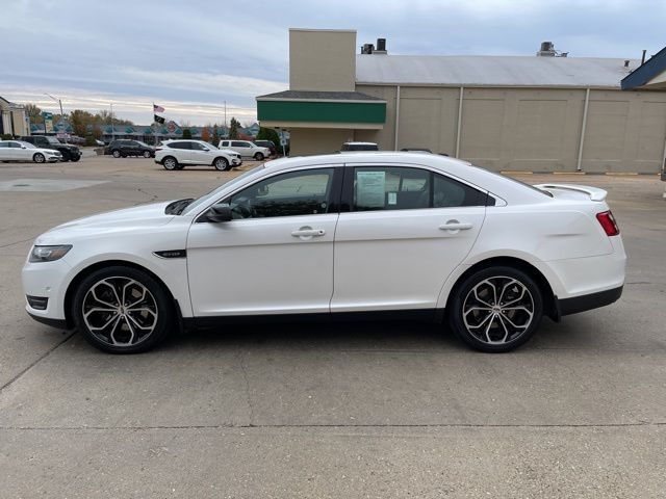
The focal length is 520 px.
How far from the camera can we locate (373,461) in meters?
2.88

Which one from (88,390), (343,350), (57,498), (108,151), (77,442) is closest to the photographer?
(57,498)

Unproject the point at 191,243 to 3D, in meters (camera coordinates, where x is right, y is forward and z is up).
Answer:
(-1.11, 4.09, 0.04)

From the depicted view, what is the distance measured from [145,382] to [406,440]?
1.96 meters

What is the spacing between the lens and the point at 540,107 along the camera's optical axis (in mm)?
31312

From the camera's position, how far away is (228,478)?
2740 mm

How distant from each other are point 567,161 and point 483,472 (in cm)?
3290

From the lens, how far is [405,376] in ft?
12.8

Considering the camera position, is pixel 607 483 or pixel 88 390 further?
pixel 88 390

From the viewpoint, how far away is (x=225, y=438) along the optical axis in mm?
3105

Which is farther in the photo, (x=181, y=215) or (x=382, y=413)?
(x=181, y=215)

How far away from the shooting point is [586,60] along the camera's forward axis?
3738 centimetres

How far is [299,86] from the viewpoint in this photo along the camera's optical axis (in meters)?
32.5

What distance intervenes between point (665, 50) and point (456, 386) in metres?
15.6

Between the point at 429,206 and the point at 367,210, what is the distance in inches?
19.9

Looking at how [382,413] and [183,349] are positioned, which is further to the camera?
[183,349]

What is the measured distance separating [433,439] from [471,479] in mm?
403

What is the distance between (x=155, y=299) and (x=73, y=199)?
12760mm

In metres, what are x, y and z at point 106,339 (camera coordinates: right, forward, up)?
(-1.85, 4.27, -0.74)

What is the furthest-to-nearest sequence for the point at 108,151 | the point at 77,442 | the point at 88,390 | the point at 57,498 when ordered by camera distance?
the point at 108,151 → the point at 88,390 → the point at 77,442 → the point at 57,498

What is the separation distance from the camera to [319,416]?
335cm

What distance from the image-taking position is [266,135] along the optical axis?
61.2m

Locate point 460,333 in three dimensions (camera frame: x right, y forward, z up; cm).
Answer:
(105, 429, -69)
